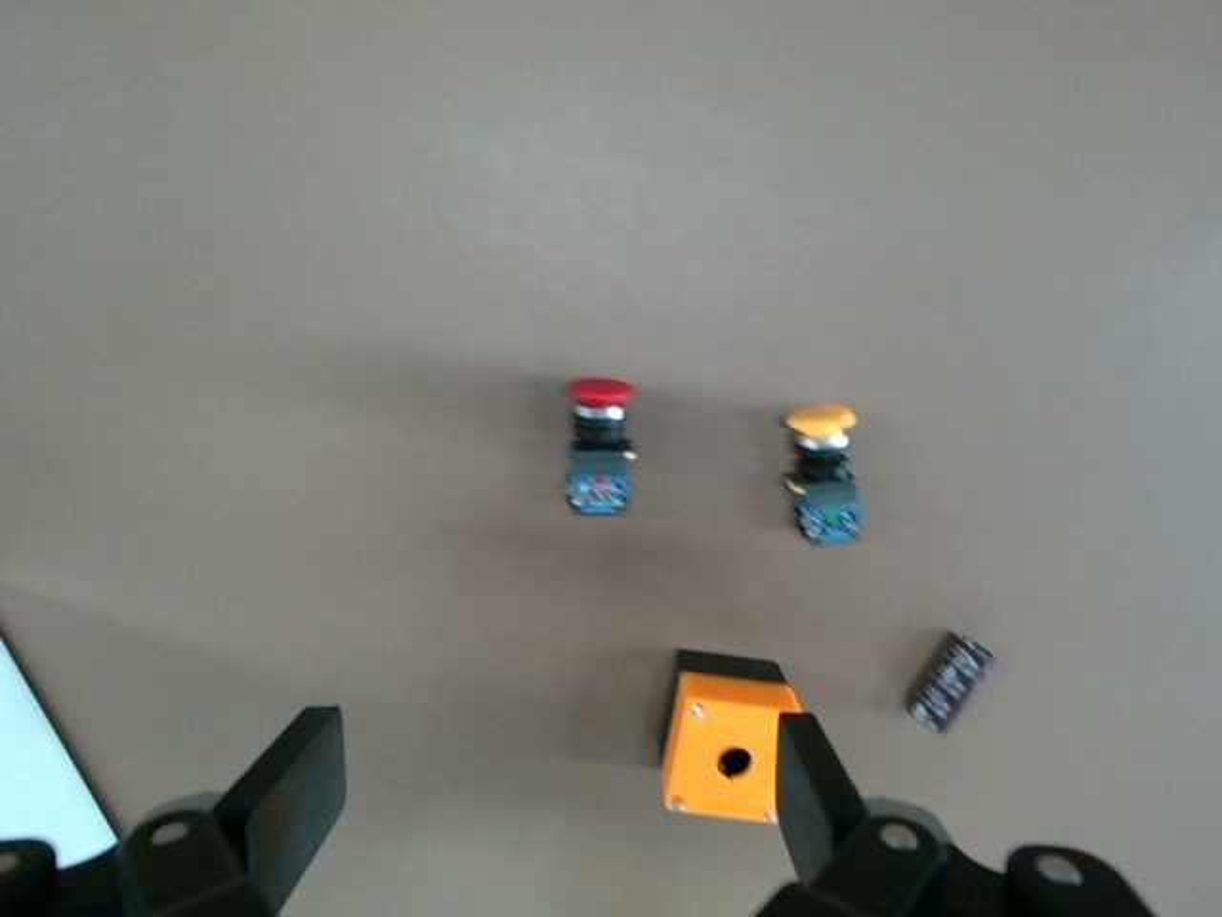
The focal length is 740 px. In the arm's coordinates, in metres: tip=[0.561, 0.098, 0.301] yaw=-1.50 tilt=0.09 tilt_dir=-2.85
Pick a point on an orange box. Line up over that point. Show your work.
Orange box: at (730, 759)
Going straight down, the gripper lands at: (582, 467)
Gap right in the image ≈ 0.088 m
Gap up in the image ≈ -0.183 m
Image right, in the arm's axes = (cos(yaw), sin(yaw)) = (cos(-1.50), sin(-1.50)) = (0.071, -0.997)
Image up, in the arm's axes = (-sin(yaw), cos(yaw)) = (0.997, 0.071)
Move = gap right * image right + gap up * image up = 0.088 * (0.071, -0.997) + (-0.183) * (0.997, 0.071) = (-0.176, -0.101) m
Goal = tip + move = (0.561, 0.098) + (-0.176, -0.101) = (0.385, -0.003) m
Length of the move = sqrt((-0.176)^2 + (-0.101)^2) = 0.203 m
Already lined up (within 0.02 m)? 0.203 >= 0.02, so no
